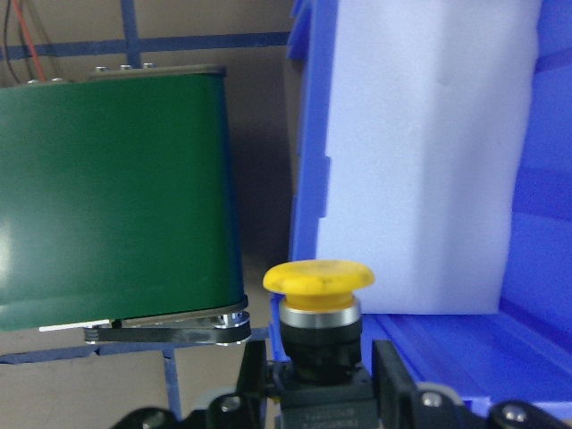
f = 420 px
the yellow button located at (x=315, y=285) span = 1.5in.
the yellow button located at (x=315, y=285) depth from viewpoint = 5.8in.
